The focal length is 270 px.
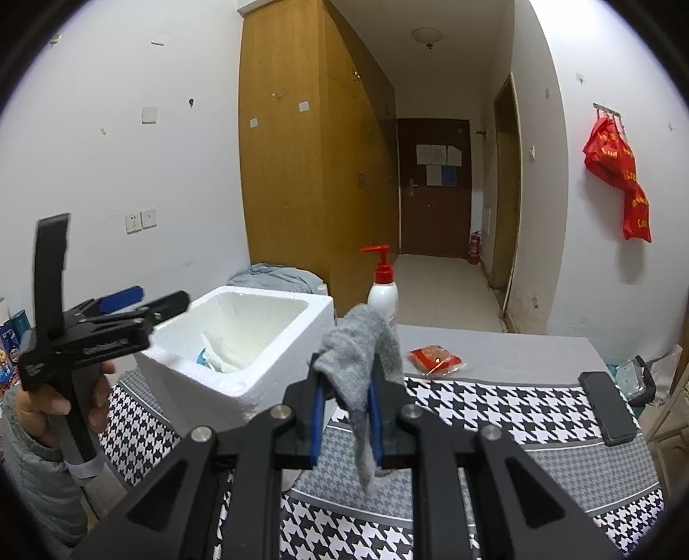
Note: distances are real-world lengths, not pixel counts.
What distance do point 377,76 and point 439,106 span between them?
49.10 inches

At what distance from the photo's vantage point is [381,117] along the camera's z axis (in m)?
2.379

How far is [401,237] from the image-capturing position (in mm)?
3825

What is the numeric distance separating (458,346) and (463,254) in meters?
3.523

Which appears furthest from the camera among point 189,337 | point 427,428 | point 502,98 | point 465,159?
point 465,159

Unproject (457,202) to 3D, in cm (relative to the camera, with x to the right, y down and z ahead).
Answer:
(157.6, -127.4, 333.0)

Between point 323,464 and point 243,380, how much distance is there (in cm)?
16.9

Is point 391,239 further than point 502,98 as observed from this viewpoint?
Yes

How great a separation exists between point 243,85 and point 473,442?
77.42 inches

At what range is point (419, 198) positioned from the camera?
3503 millimetres

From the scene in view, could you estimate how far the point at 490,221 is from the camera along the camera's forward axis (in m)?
2.663

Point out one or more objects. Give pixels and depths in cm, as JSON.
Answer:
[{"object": "grey knit sock", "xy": [361, 370], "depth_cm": 9.6}]

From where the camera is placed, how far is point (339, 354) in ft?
0.316

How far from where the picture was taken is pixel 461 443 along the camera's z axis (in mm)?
64

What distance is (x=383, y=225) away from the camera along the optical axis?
2.801 metres

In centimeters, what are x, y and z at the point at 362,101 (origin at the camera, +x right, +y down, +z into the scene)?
(14.4, -159.4, 177.8)

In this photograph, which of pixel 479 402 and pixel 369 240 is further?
pixel 369 240

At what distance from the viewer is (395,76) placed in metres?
2.561
